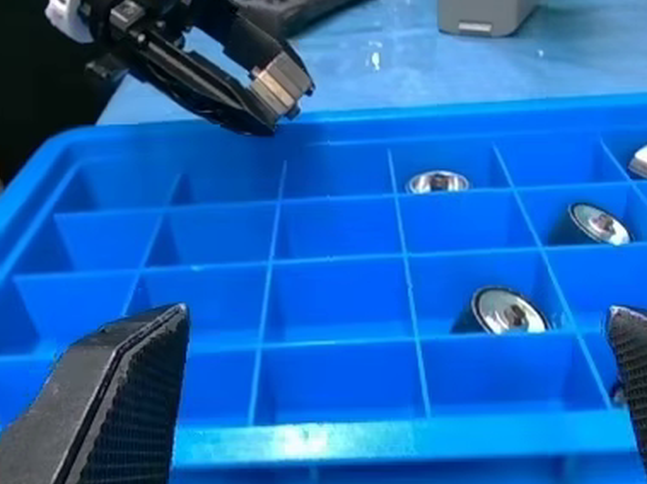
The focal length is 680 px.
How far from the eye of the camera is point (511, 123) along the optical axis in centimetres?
33.5

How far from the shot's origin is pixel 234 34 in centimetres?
32.2

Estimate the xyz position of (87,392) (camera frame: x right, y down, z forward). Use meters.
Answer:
(-0.025, 0.016, 0.071)

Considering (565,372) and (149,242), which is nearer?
(565,372)

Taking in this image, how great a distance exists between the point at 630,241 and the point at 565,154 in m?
0.07

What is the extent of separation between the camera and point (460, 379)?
0.23 metres

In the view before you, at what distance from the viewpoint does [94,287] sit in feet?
0.88

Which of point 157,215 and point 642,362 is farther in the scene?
point 157,215

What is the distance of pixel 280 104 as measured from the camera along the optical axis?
0.30 metres

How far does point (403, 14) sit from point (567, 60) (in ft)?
0.66

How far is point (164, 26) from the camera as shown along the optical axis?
0.30 metres

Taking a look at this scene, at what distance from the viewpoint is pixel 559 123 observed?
33.5 cm

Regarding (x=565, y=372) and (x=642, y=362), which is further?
(x=565, y=372)

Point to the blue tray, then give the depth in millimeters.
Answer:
(297,438), 173 millimeters

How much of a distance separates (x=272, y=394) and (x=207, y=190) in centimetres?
15.0

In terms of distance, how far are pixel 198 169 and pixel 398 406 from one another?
0.17m

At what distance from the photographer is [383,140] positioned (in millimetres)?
338

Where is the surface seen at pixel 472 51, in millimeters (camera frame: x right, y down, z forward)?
(127, -162, 581)
